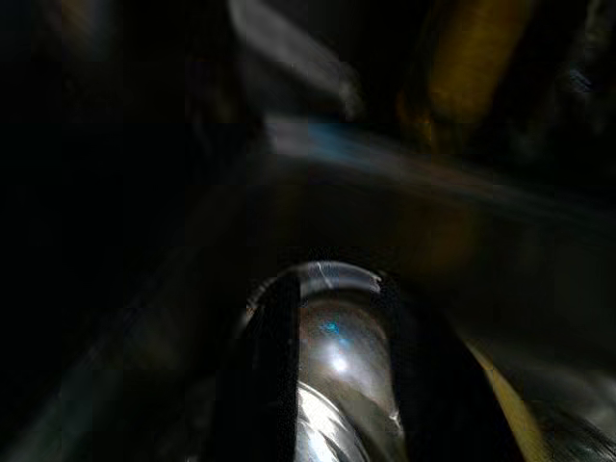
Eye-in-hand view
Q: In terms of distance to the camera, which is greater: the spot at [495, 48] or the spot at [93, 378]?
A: the spot at [495, 48]
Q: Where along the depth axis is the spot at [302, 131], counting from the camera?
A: 0.342 m
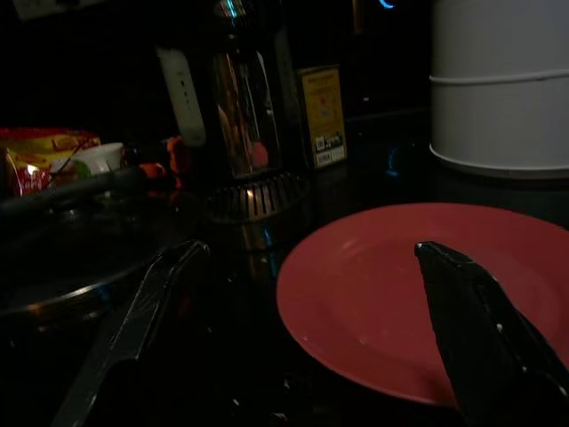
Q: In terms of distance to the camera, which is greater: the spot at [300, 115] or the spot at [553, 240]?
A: the spot at [300, 115]
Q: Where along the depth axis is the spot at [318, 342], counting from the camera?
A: 0.202 m
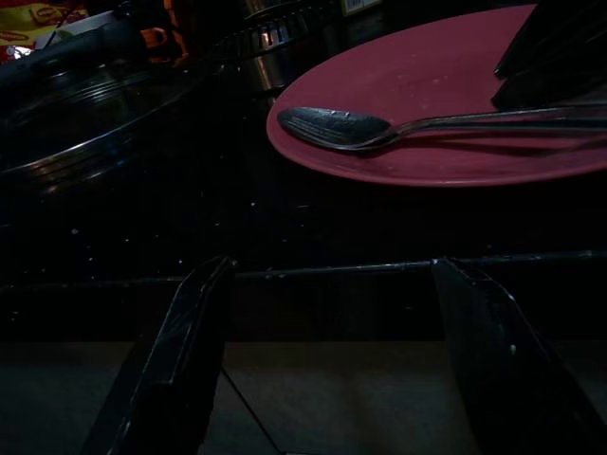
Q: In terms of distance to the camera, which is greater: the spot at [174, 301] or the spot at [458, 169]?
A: the spot at [458, 169]
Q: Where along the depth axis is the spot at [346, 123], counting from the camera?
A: 0.191 m
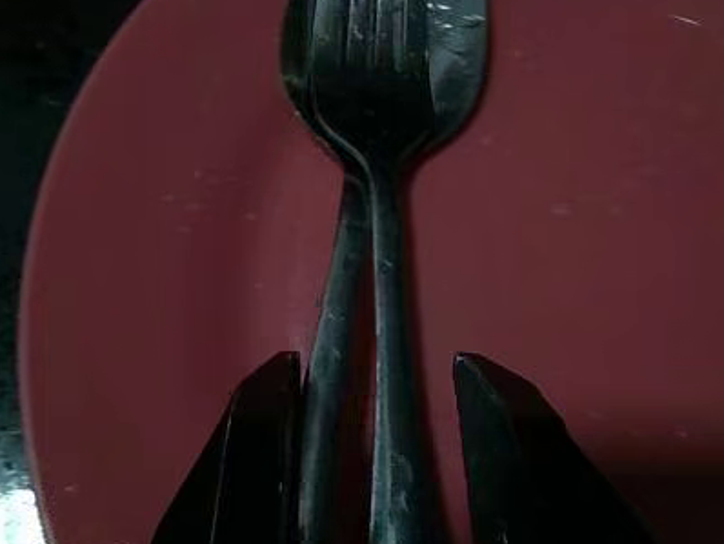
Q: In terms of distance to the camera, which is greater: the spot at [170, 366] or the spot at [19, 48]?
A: the spot at [19, 48]
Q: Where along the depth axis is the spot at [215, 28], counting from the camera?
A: 0.135 m
